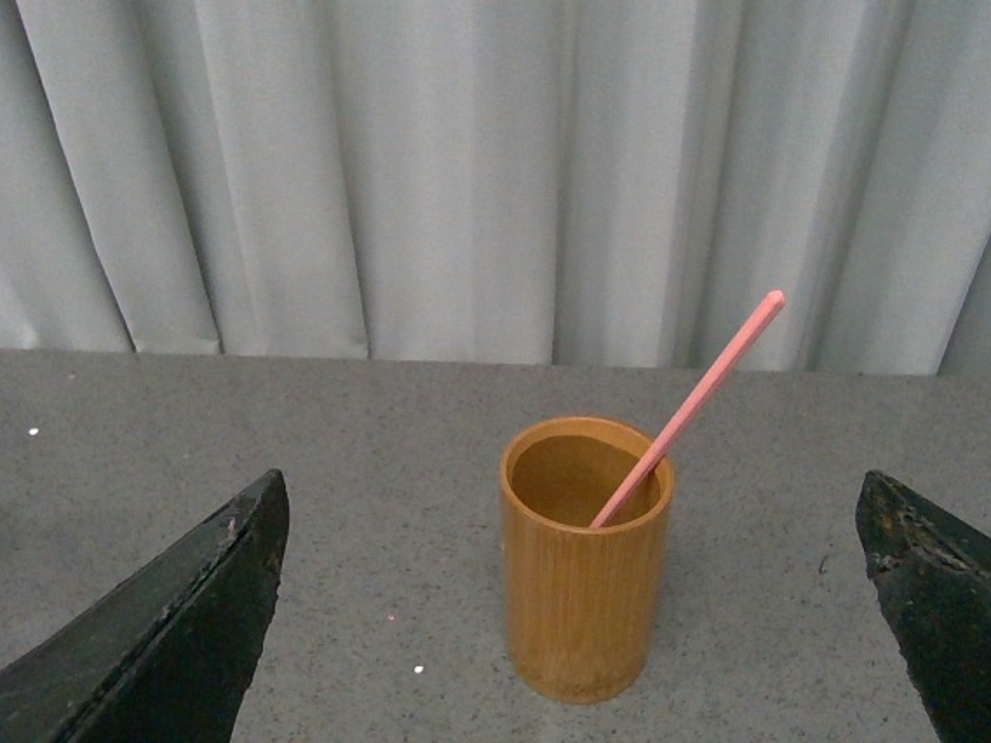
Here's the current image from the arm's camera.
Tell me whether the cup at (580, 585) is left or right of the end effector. right
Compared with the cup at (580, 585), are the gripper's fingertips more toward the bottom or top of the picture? top
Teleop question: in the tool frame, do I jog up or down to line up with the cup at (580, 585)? down
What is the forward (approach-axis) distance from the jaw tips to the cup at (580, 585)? 138 mm
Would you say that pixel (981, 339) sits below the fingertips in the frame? no
